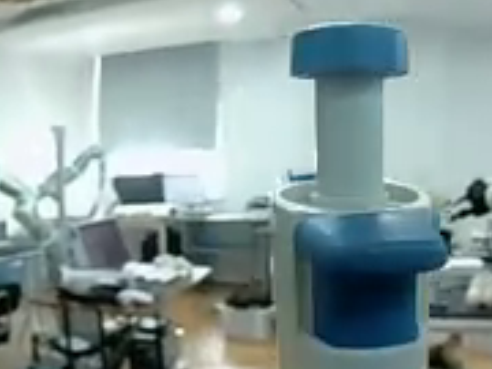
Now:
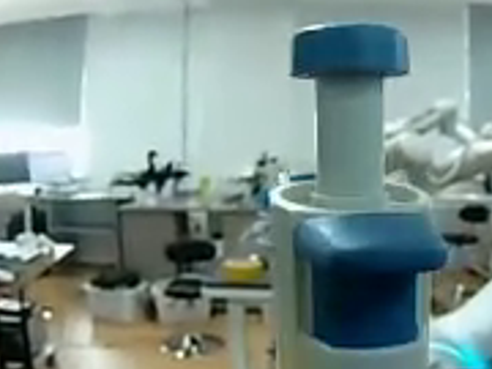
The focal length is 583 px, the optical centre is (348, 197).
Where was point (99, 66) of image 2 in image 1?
[234, 92]
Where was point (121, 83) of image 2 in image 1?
[256, 108]
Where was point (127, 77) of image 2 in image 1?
[262, 102]
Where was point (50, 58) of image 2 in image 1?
[184, 83]
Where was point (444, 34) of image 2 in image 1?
out of view
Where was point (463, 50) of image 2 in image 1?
out of view
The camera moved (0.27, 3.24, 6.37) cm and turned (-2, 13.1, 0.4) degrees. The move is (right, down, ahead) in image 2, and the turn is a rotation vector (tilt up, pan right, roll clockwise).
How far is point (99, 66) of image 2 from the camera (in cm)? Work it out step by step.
Same point in image 1: (234, 92)
Lens distortion: too large to triangulate
Estimated depth ≈ 507.9 cm
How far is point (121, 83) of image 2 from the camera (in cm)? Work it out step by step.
Same point in image 1: (256, 108)
Lens distortion: too large to triangulate
Estimated depth ≈ 509.4 cm
